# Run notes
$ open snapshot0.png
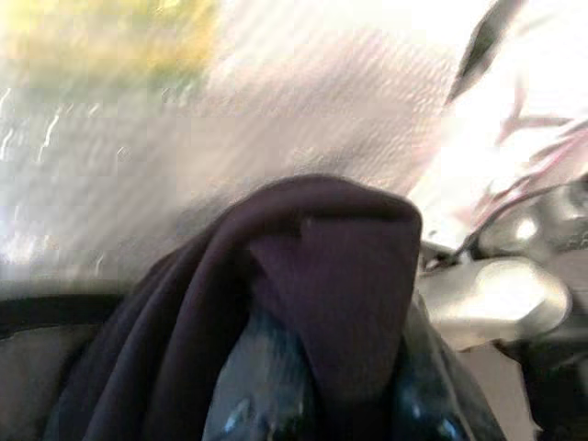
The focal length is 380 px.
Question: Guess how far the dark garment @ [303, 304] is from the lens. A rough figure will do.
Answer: 6 cm.

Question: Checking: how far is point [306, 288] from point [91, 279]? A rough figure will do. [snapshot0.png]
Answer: 15 cm.

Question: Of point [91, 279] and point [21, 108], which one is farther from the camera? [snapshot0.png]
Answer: Point [91, 279].

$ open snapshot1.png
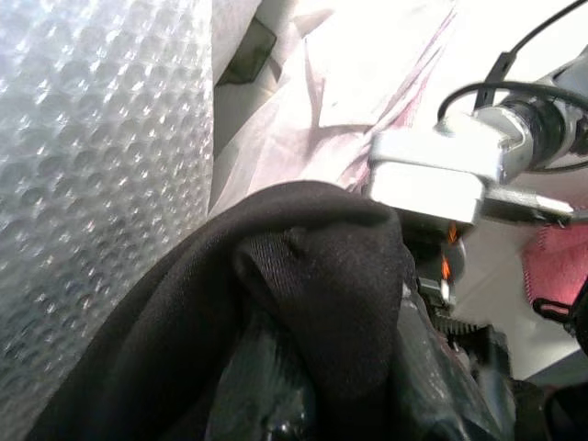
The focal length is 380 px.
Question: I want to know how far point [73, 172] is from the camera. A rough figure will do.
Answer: 11 cm.

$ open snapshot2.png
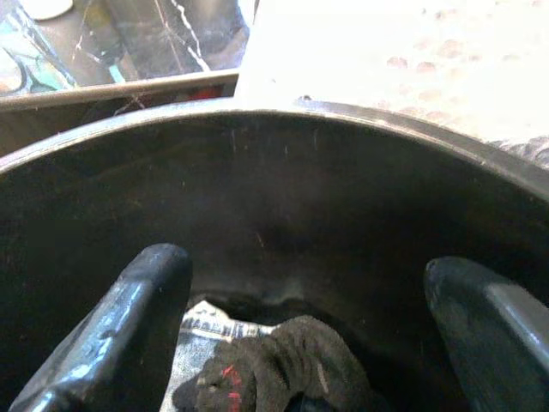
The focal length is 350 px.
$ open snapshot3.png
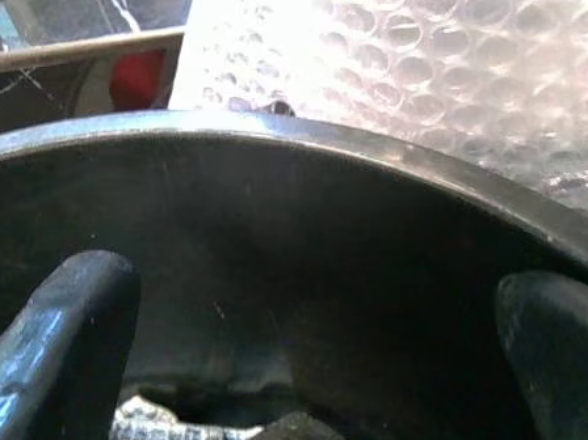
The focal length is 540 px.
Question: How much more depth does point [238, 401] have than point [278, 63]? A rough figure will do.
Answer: 11 cm.

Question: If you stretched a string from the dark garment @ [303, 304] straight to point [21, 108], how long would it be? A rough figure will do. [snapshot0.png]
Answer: 11 cm.

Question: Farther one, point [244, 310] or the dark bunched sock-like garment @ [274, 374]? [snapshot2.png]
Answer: Point [244, 310].

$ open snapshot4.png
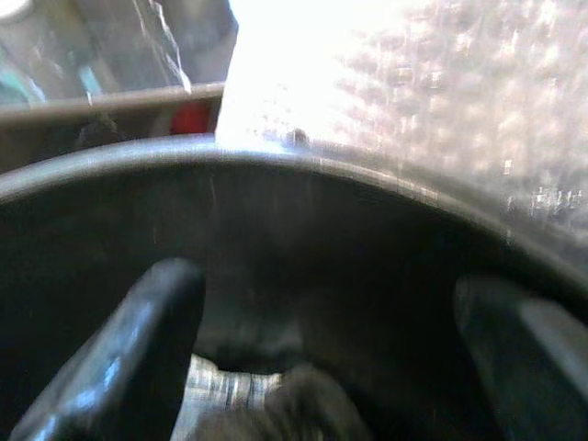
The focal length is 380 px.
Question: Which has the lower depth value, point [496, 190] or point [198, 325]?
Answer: Point [198, 325].

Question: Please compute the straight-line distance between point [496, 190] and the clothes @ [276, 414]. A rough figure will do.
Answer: 15 cm.

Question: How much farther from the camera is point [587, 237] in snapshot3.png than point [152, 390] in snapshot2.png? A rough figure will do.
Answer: 2 cm.

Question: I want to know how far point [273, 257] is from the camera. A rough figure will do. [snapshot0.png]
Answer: 7 cm.

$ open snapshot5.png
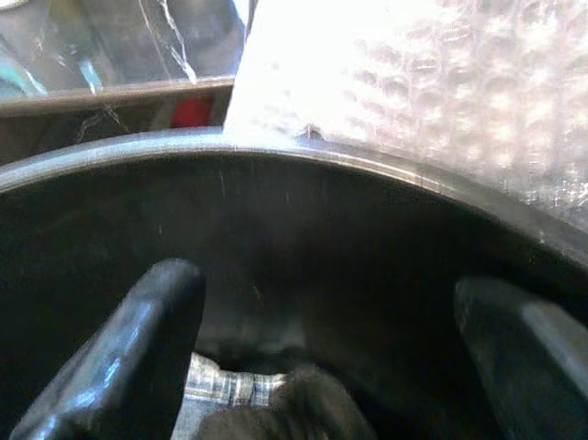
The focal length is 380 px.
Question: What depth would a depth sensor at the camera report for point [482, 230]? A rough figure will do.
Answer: 10 cm.

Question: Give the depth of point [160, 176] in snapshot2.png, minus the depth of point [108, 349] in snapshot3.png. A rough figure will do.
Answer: 9 cm.

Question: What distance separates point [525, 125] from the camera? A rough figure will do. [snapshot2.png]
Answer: 12 cm.

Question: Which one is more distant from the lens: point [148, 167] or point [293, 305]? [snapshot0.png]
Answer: Point [148, 167].

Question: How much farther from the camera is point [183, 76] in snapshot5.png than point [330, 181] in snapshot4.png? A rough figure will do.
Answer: 19 cm.

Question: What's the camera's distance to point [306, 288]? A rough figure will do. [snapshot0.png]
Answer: 6 cm.

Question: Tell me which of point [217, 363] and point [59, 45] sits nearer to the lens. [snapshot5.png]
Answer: Point [217, 363].

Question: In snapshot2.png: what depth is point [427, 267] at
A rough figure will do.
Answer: 11 cm.

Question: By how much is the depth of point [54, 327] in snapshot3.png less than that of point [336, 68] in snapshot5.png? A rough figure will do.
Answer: 4 cm.

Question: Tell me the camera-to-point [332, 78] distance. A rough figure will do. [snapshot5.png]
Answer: 12 cm.

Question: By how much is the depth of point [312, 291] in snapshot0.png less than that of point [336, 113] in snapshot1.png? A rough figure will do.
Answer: 39 cm.

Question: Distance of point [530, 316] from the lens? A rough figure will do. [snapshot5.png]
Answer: 7 cm.

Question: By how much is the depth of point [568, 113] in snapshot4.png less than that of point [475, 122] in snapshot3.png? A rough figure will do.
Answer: 3 cm.

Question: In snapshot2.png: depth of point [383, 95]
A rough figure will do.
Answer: 13 cm.

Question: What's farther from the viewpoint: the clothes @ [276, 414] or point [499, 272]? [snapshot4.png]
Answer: The clothes @ [276, 414].

